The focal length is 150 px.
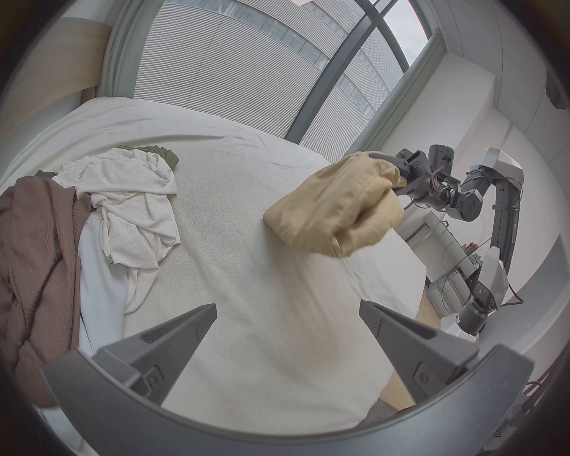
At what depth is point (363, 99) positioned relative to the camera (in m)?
1.195

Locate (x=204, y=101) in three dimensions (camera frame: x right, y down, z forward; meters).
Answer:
(-0.568, -0.904, 0.825)

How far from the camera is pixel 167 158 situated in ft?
0.893

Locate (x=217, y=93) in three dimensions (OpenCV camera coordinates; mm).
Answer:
(-481, -968, 825)

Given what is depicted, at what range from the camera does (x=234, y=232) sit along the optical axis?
280mm

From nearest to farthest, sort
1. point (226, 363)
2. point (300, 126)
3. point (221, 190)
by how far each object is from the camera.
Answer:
point (226, 363)
point (221, 190)
point (300, 126)

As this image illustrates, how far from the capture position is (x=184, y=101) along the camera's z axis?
29.51 inches

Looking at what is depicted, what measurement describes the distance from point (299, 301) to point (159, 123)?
73.9 cm

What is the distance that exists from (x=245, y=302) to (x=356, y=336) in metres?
0.219

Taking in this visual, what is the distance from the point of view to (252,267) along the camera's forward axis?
0.251 m

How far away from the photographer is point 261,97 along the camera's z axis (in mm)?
992

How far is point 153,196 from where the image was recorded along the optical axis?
193mm

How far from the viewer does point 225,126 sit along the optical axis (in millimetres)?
726

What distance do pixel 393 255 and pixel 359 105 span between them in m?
1.571

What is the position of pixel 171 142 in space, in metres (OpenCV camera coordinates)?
(-0.346, -0.262, 0.366)

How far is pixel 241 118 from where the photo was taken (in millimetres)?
1046

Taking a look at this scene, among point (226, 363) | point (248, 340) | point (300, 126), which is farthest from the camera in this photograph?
point (300, 126)

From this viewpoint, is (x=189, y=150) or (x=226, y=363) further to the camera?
(x=189, y=150)

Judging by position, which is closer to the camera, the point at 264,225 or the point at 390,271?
the point at 264,225

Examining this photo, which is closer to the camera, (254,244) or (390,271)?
(254,244)

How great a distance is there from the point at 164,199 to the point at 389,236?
0.955 m

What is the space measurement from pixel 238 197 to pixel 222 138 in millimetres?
392

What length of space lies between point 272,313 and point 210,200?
0.247 meters
